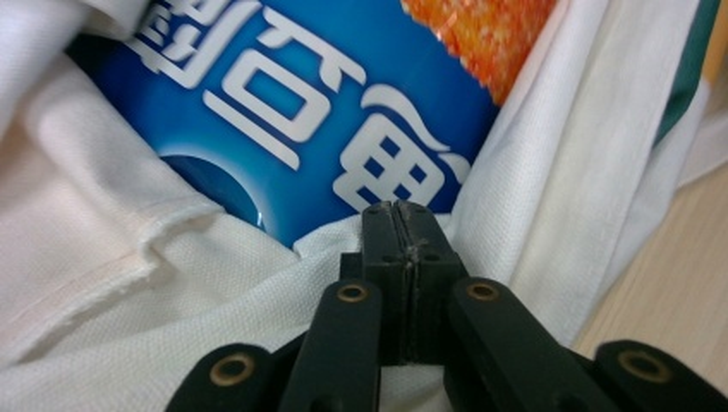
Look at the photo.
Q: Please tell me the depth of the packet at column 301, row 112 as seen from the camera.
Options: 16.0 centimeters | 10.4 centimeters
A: 10.4 centimeters
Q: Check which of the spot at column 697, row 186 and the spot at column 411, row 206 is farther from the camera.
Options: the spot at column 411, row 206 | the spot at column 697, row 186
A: the spot at column 697, row 186
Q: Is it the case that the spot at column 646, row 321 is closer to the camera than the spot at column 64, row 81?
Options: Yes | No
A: No
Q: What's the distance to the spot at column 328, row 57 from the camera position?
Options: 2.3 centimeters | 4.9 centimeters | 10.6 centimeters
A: 10.6 centimeters
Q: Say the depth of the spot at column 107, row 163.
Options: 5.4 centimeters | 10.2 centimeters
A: 10.2 centimeters
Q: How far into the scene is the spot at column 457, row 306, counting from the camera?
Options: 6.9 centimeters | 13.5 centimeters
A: 6.9 centimeters
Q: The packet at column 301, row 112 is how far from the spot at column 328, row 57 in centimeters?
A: 1.8 centimeters
